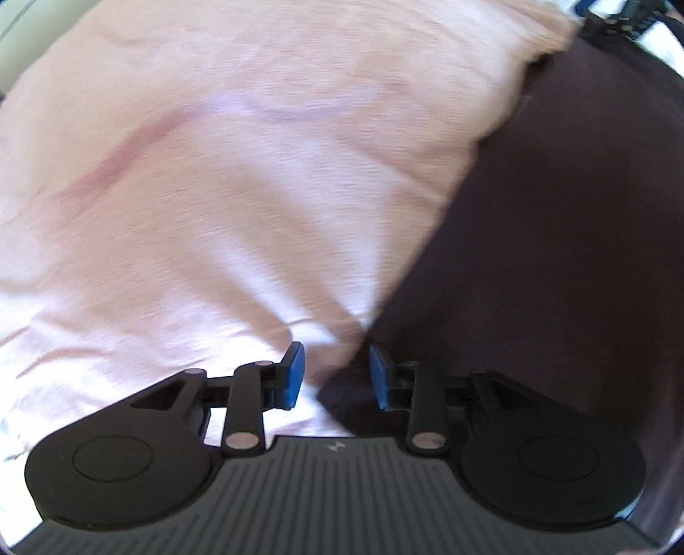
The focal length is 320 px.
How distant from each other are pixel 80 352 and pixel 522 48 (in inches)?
18.88

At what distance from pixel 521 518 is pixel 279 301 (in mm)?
165

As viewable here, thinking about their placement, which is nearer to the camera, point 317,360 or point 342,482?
point 342,482

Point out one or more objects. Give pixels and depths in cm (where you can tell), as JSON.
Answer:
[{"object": "pink bedspread", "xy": [213, 170], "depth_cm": 20.8}, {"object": "dark brown garment", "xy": [555, 238]}]

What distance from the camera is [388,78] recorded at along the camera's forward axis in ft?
0.657

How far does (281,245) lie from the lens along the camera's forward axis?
19.0cm

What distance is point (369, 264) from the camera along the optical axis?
0.589ft

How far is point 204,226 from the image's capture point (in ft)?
0.657

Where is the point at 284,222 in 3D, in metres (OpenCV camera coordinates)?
(-0.034, -0.037, 0.192)

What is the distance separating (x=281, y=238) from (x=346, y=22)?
220 millimetres

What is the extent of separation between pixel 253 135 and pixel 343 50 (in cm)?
10.8

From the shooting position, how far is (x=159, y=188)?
0.702 feet

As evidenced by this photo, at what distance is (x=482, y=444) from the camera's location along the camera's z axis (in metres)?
0.056

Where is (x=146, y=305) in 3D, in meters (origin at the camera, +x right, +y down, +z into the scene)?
(-0.140, 0.017, 0.198)

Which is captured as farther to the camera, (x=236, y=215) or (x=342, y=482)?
(x=236, y=215)

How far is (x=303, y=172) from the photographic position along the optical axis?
196 mm

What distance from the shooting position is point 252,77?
8.64 inches
